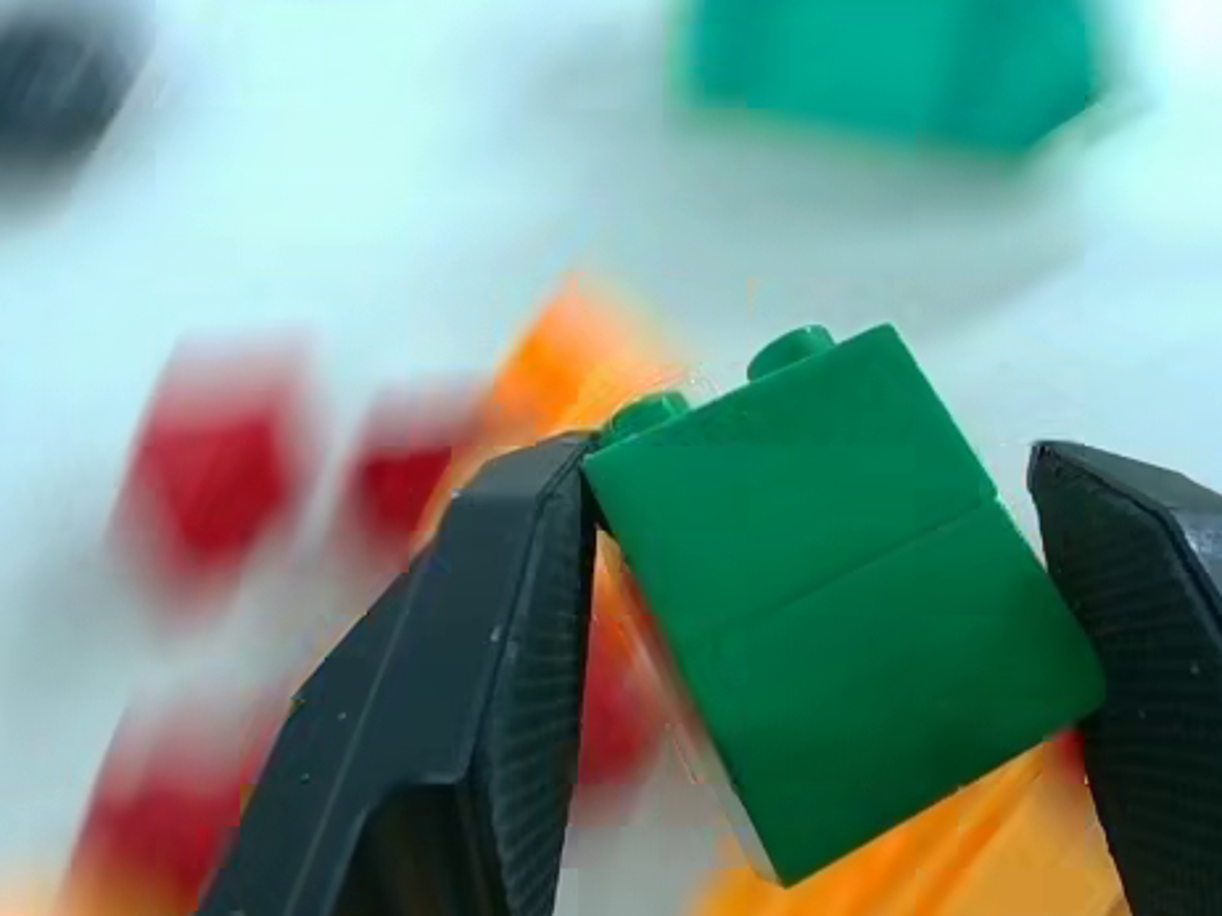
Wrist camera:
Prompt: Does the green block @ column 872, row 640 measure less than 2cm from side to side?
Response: no

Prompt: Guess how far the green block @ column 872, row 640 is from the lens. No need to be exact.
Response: The camera is 9cm from the green block @ column 872, row 640.

